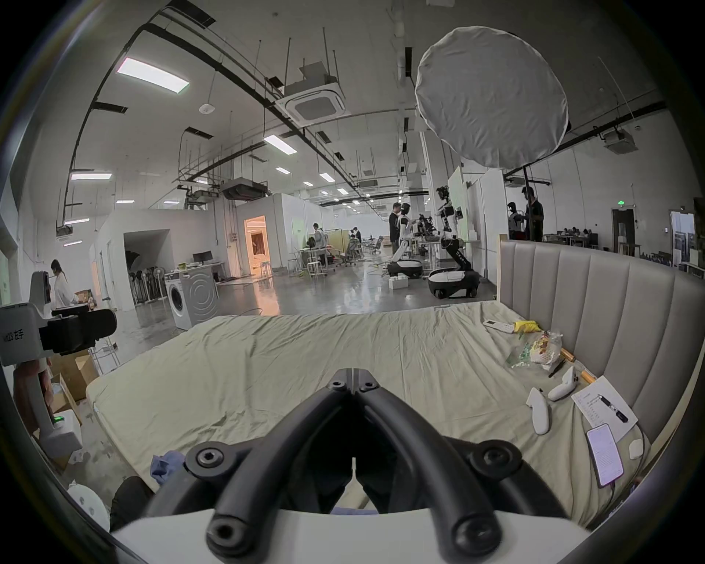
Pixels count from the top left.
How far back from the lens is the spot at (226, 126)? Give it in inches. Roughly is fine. I'd say 172 inches.
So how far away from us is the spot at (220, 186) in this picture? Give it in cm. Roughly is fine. Depth: 581 centimetres.
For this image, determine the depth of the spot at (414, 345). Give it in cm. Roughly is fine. It's 75 centimetres away.
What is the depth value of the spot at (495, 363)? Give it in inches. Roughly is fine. The spot at (495, 363) sits about 21 inches away.
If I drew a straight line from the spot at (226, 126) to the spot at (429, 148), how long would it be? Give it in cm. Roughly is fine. Looks like 621 centimetres.
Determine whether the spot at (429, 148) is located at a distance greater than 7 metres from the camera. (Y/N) N
